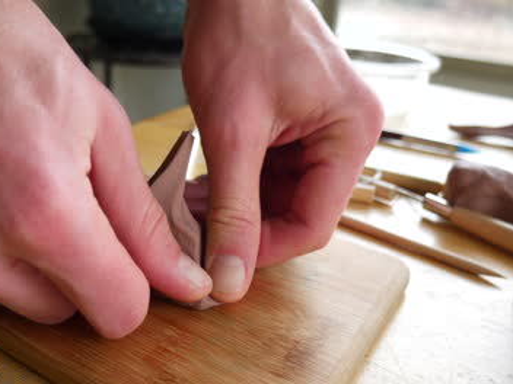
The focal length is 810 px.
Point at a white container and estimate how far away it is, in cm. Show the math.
Pixel: (394, 76)
Endpoints: (362, 42), (418, 106)
Size in pixels = √((418 − 362)² + (106 − 42)²) = 85 px
Actual size ≈ 6.1 cm
Depth = focal length × actual size ÷ size in pixels = 810 × 6.1 ÷ 85 = 58.1 cm
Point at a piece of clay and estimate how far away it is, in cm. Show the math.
Pixel: (178, 207)
Endpoints: (174, 144), (200, 309)
Size in pixels = √((200 − 174)² + (309 − 144)²) = 167 px
Actual size ≈ 7.4 cm
Depth = focal length × actual size ÷ size in pixels = 810 × 7.4 ÷ 167 = 35.9 cm
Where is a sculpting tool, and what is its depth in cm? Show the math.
Pixel: (424, 144)
Endpoints: (381, 137), (477, 152)
Size in pixels = √((477 − 381)² + (152 − 137)²) = 97 px
Actual size ≈ 6.5 cm
Depth = focal length × actual size ÷ size in pixels = 810 × 6.5 ÷ 97 = 54.3 cm
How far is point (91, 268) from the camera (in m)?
0.301
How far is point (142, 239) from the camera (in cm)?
32.4
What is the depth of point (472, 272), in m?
0.405
